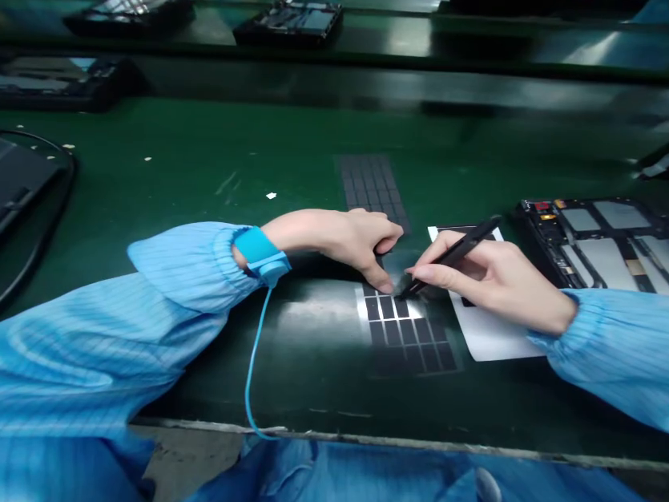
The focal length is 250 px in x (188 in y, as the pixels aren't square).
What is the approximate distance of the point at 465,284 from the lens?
0.521 ft

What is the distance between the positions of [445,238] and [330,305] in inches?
4.71

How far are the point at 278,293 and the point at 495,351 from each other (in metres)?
0.190

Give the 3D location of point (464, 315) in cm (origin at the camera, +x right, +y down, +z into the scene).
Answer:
(11.1, 7.2, 20.6)

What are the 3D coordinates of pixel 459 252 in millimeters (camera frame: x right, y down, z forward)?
(85, 2, 164)

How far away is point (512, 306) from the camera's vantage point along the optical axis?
14.3 centimetres

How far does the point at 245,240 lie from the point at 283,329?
0.110m

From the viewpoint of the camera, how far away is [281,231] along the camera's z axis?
0.509 feet

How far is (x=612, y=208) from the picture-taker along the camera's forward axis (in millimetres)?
233

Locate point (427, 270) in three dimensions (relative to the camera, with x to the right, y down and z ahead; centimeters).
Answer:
(6.4, 1.8, 16.7)

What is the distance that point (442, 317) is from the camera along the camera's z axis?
20.7 centimetres

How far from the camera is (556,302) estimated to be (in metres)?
0.143

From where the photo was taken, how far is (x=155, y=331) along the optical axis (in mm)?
141

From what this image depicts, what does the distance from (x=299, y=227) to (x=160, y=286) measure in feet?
0.284

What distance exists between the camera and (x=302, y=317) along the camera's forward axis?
0.215 meters

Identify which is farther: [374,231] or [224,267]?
[374,231]

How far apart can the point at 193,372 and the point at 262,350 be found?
53mm

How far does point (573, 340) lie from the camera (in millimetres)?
138

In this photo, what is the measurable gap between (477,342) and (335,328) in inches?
4.55
